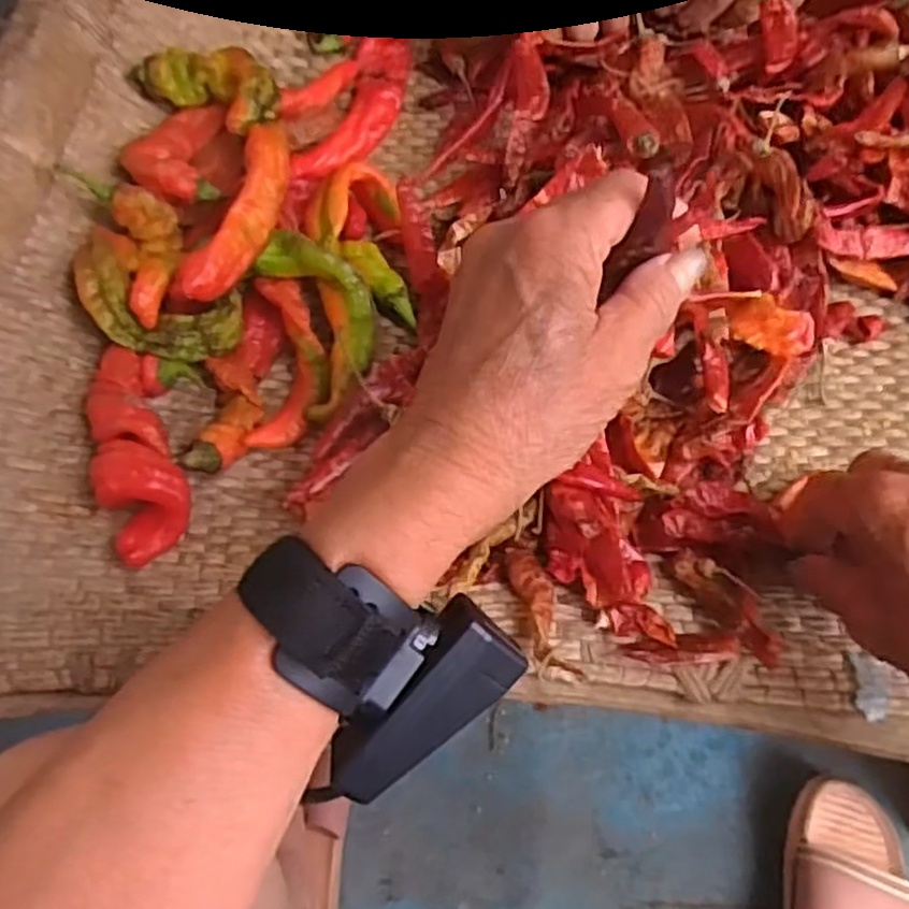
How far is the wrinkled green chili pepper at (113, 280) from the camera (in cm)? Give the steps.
Edges: (72, 261), (238, 342)
True size ~ 8.8 cm
Size in pixels = sqrt((238 - 72)**2 + (342 - 261)**2) = 185 px
Focal length ~ 800 px
Distance from the camera = focal length * true size / size in pixels = 800 * 8.8 / 185 = 38.1 cm
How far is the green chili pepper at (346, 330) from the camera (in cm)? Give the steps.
Edges: (274, 231), (339, 402)
True size ~ 9.3 cm
Size in pixels = sqrt((339 - 274)**2 + (402 - 231)**2) = 183 px
Distance from the camera = focal length * true size / size in pixels = 800 * 9.3 / 183 = 40.7 cm
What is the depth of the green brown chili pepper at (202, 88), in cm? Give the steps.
Edges: (137, 64), (275, 118)
True size ~ 8.1 cm
Size in pixels = sqrt((275 - 137)**2 + (118 - 64)**2) = 148 px
Distance from the camera = focal length * true size / size in pixels = 800 * 8.1 / 148 = 43.8 cm
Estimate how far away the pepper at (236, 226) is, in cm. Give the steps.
Edges: (285, 129), (196, 302)
True size ~ 9.6 cm
Size in pixels = sqrt((285 - 196)**2 + (302 - 129)**2) = 195 px
Distance from the camera = focal length * true size / size in pixels = 800 * 9.6 / 195 = 39.4 cm
